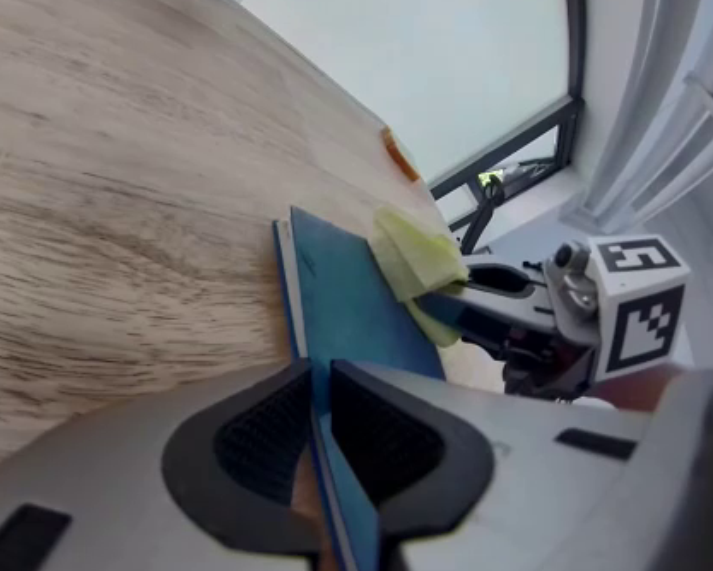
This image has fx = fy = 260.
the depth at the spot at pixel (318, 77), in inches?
13 inches from the camera.

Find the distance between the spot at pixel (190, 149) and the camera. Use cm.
Somewhere near 10 centimeters.

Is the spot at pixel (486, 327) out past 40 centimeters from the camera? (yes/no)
No.

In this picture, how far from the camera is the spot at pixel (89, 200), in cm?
The camera is 6 centimeters from the spot at pixel (89, 200).

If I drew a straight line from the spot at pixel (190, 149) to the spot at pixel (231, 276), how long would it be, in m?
Somewhere around 0.07 meters.

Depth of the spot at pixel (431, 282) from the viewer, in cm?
It's 17 centimeters away.

